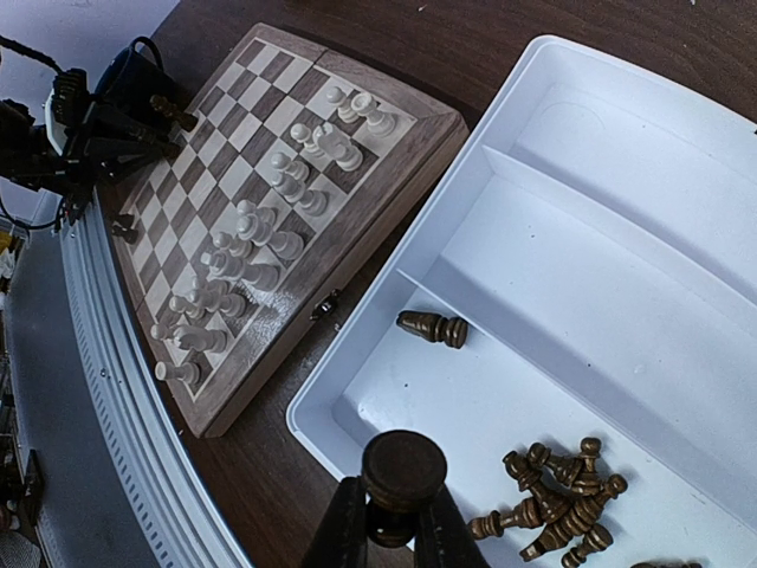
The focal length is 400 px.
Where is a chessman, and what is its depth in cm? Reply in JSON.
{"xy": [569, 515], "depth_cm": 15.6}
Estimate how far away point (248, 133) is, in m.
0.302
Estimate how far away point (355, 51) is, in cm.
30.8
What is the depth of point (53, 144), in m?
0.280
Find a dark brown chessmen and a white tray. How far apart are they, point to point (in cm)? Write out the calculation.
Dark brown chessmen: pixel (434, 328), depth ≈ 20.7 cm
White tray: pixel (587, 230), depth ≈ 19.6 cm
Difference across the image ≈ 9.8 cm
Depth difference = 20.7 - 19.6 = 1.1 cm
Distance = √(difference across the image² + depth difference²) = √(9.8² + 1.1²) = 9.9 cm
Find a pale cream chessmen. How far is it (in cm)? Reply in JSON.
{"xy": [382, 123], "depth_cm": 23.2}
